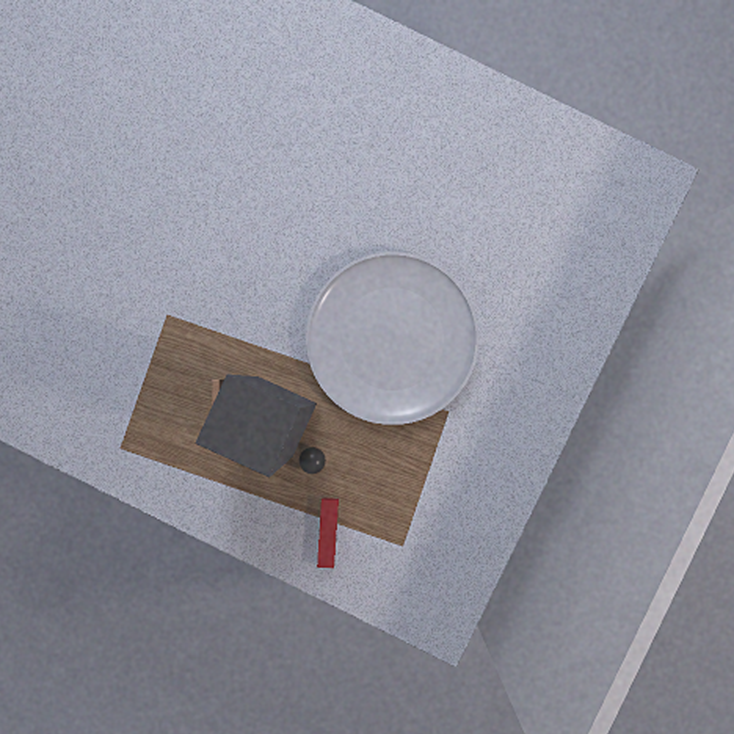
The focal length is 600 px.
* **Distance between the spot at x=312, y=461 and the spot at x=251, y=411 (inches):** 8 inches
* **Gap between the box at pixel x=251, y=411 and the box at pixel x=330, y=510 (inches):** 3 inches
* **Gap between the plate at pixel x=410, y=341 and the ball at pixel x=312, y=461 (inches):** 3 inches
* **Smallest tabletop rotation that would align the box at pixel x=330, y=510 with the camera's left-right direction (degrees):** 86 deg
